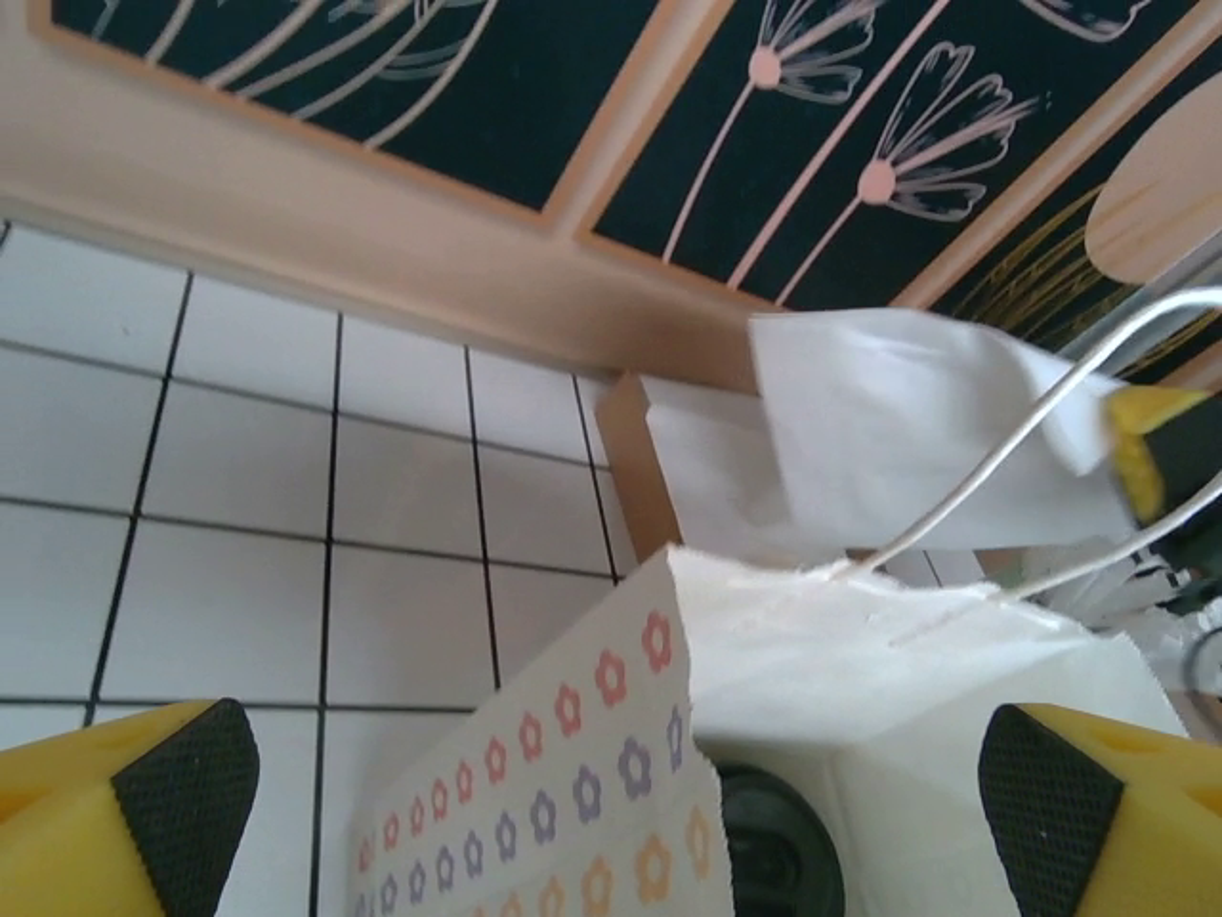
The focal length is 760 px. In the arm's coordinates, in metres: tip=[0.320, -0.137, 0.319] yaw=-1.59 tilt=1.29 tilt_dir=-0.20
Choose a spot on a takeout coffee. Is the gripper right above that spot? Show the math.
Takeout coffee: at (774, 870)
Where the gripper would land: below the picture
Error right in the picture ≈ 0.190 m
Error up in the picture ≈ 0.057 m
Picture right, in the arm's axes = (cos(yaw), sin(yaw)) = (cos(-1.59), sin(-1.59)) = (-0.019, -1.000)
Picture up, in the arm's axes = (-sin(yaw), cos(yaw)) = (1.000, -0.019)
Move = error right × picture right + error up × picture up = 0.190 × (-0.019, -1.000) + 0.057 × (1.000, -0.019) = (0.053, -0.191) m
Goal = tip + move = (0.320, -0.137) + (0.053, -0.191) = (0.373, -0.328) m
Distance to move = √(0.053² + (-0.191)²) = 0.198 m
Lined up (within 0.02 m)? 0.198 ≥ 0.02, so no
